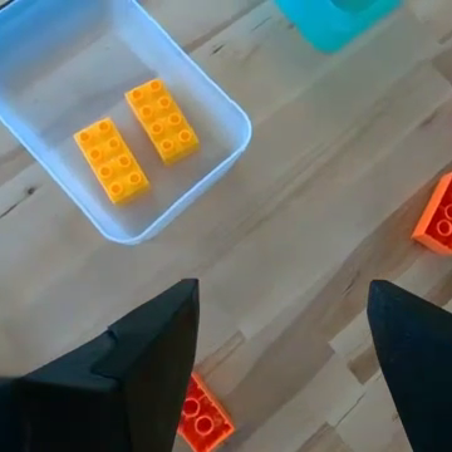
<question>Which side of the jaws is the orange block located at (447, 215) on in the picture, left or right?</question>
<answer>right</answer>
<question>if the gripper shifts left, is it moving away from the yellow studded block located at (157, 112)?</question>
<answer>no</answer>
<question>The orange block located at (447, 215) stays where it is. Does the yellow studded block located at (157, 112) need to move up or down in the image to get there?</question>
<answer>down</answer>
<question>Picture the gripper moving 48cm forward the way it points: would its fingertips end up short of the yellow studded block located at (157, 112)?</question>
<answer>no</answer>
